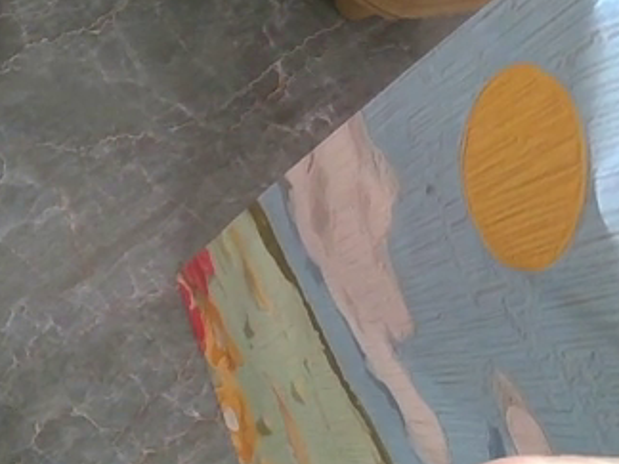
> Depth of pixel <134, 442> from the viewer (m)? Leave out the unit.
0.309
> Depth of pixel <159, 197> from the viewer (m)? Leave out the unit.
0.338
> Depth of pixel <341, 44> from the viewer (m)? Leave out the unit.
0.393
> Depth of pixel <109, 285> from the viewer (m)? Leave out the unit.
0.321
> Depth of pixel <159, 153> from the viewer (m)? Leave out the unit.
0.342
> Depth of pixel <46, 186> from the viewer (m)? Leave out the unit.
0.321
